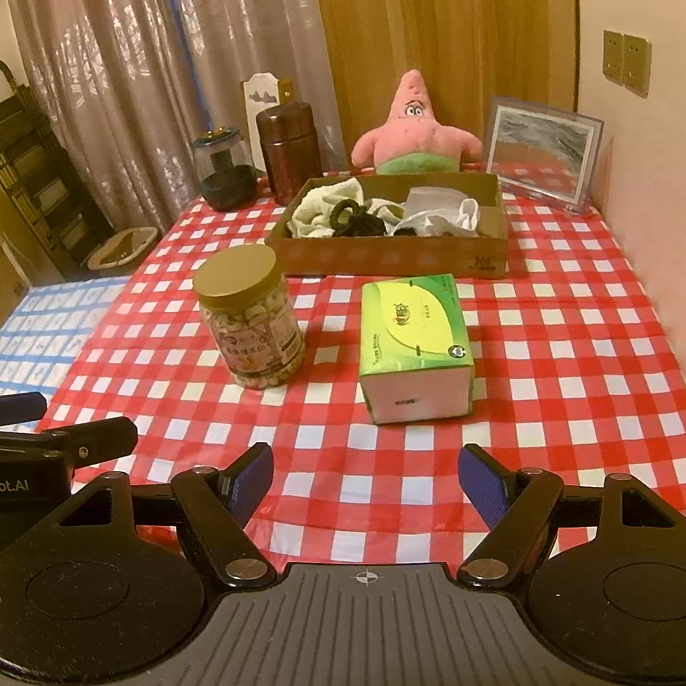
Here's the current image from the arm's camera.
To fit around the box seen at 417,360, the fingers should spread 10 cm.
Taking depth into account, the box seen at 417,360 and the plush seen at 411,143 are 49 cm apart.
The maximum extent of the box seen at 417,360 is roughly 14 cm.
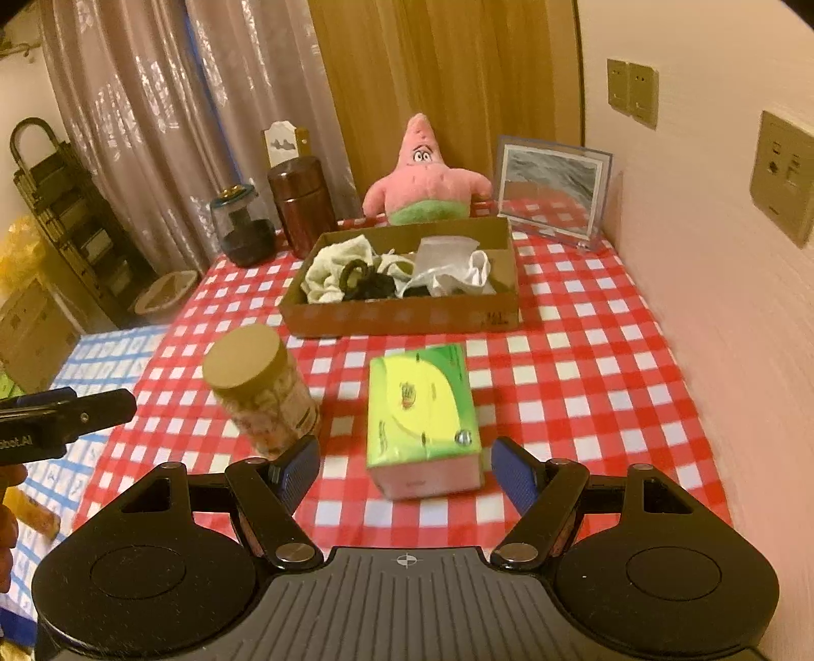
Taking depth into account, the plush seen at 422,189 and the box seen at 462,313 are 28 cm apart.
